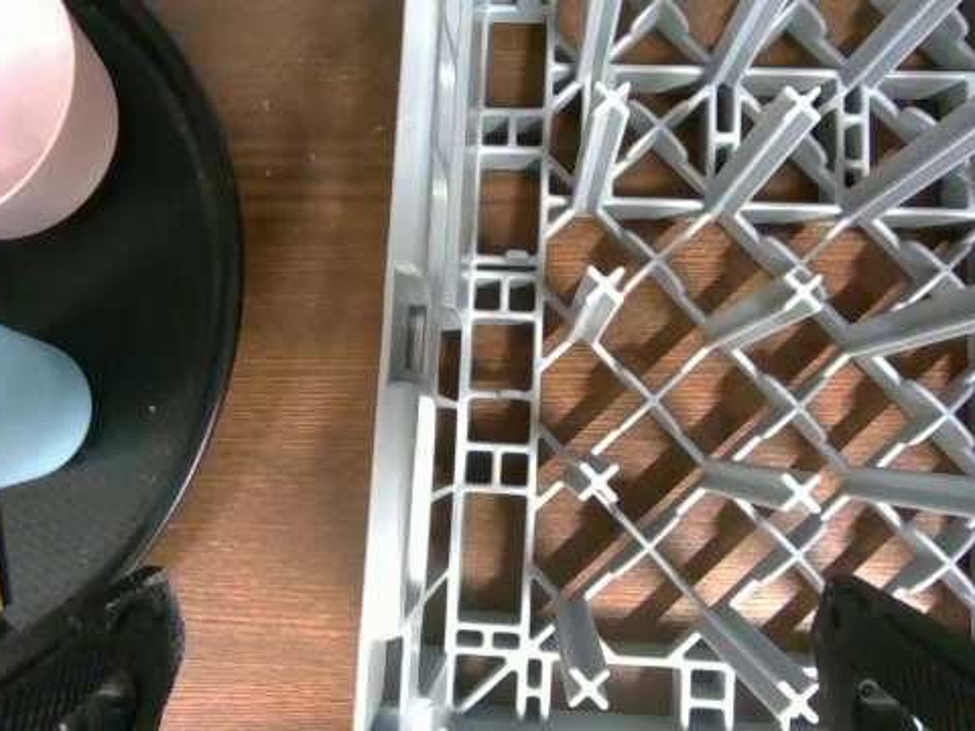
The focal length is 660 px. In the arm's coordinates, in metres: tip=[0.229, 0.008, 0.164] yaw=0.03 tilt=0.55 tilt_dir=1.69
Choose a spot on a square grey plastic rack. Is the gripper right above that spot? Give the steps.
Square grey plastic rack: at (896, 114)
Where the gripper would land: (511, 503)
Error right in the picture: about 0.154 m
Error up in the picture: about 0.154 m
Picture right, in the arm's axes = (cos(yaw), sin(yaw)) = (cos(0.03), sin(0.03)) = (1.000, 0.030)
Picture up, in the arm's axes = (-sin(yaw), cos(yaw)) = (-0.030, 1.000)
Move = error right * picture right + error up * picture up = 0.154 * (1.000, 0.030) + 0.154 * (-0.030, 1.000) = (0.149, 0.159) m
Target = tip + move = (0.229, 0.008) + (0.149, 0.159) = (0.378, 0.167) m
Distance to move = sqrt(0.149^2 + 0.159^2) = 0.218 m
Lined up (within 0.02 m)? 0.218 >= 0.02, so no
